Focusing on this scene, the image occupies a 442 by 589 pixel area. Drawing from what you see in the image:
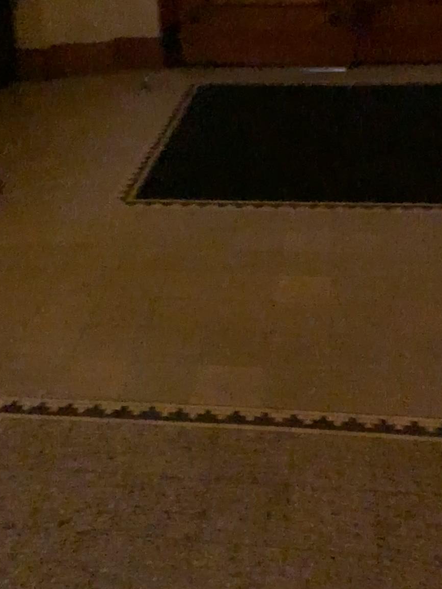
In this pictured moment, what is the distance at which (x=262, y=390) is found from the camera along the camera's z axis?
2.34 m

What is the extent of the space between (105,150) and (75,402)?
2.19m

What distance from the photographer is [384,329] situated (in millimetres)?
2604

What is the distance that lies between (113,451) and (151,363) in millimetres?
414

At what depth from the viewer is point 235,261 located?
3.07 metres

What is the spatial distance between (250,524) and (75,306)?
1185 mm

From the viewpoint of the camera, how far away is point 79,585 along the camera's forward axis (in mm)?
1739

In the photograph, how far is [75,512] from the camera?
6.32ft

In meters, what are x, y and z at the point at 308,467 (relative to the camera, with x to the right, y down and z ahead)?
(0.22, 0.43, 2.05)

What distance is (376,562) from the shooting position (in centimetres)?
177

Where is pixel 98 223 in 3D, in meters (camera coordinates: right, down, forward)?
(-0.52, -0.30, 3.42)

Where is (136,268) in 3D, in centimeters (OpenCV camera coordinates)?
(-32, -10, 304)

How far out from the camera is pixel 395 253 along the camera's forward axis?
3089mm

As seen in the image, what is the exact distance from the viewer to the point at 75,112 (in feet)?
15.9

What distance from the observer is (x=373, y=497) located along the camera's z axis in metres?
1.95
